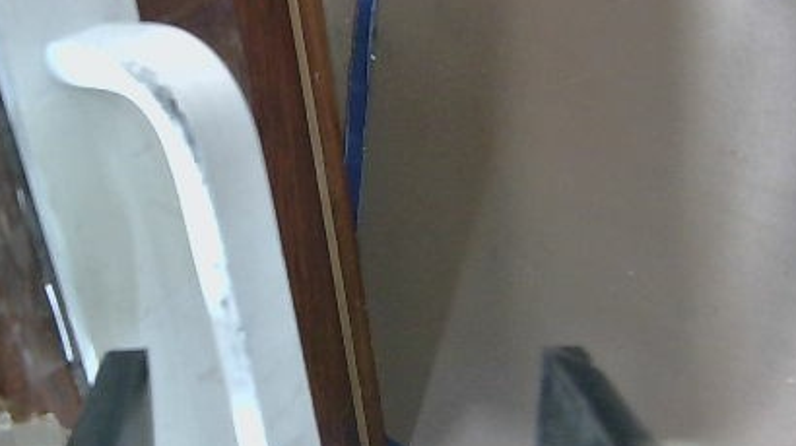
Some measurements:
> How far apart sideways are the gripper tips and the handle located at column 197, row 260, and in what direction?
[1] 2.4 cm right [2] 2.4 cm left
[2]
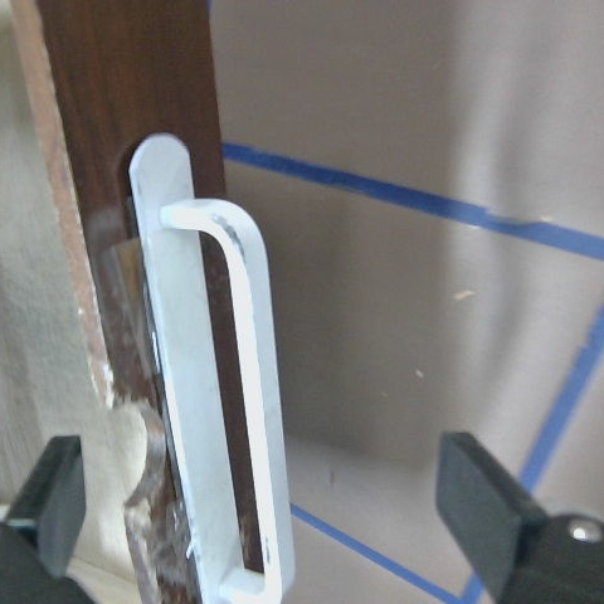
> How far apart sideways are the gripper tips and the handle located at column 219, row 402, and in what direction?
1.1 cm left
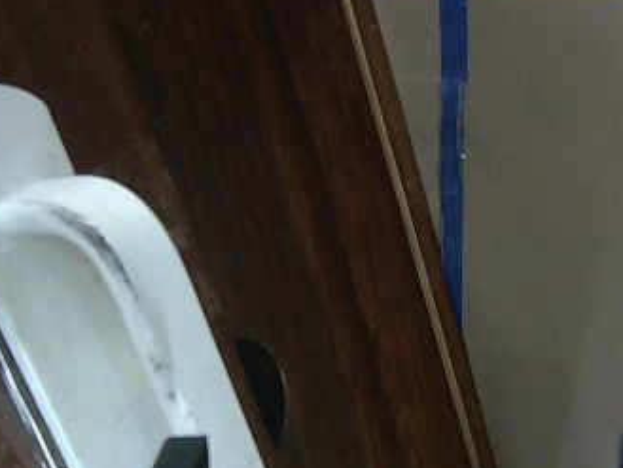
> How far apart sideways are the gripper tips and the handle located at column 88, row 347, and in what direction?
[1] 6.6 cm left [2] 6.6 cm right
[1]
